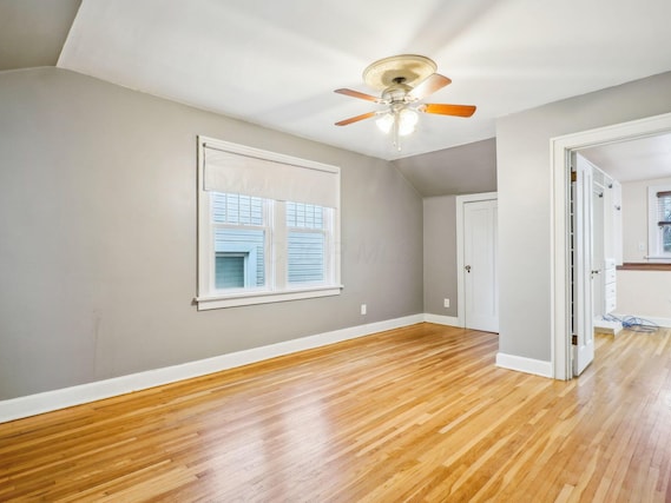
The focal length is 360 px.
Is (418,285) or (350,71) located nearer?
(350,71)

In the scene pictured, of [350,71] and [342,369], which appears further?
[342,369]

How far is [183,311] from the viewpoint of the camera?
132 inches

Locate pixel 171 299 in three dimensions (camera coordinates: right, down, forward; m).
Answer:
(-1.47, 0.43, 3.27)

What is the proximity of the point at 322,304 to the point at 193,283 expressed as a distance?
1653mm

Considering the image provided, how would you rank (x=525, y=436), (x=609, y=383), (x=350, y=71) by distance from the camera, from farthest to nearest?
(x=609, y=383)
(x=350, y=71)
(x=525, y=436)

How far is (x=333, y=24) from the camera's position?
7.05ft

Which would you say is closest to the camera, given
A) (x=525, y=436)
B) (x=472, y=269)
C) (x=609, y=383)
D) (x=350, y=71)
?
(x=525, y=436)

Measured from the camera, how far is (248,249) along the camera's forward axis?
157 inches

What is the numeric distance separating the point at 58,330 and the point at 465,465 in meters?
2.92

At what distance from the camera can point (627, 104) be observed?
288cm

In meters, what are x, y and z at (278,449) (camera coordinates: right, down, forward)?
(-0.33, 1.17, 2.15)

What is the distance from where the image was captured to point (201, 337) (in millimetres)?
3454

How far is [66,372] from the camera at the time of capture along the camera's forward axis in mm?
2743

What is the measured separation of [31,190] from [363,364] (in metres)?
3.16

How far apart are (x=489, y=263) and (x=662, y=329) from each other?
270 centimetres

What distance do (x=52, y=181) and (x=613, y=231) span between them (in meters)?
7.19

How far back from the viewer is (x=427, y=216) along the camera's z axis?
19.6ft

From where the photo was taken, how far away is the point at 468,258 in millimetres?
5491

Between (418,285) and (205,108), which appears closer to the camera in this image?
(205,108)

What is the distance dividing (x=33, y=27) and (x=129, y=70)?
0.64 metres

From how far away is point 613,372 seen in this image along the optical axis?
3447mm

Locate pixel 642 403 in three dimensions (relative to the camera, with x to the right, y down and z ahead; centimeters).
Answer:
(234, 116, 275)
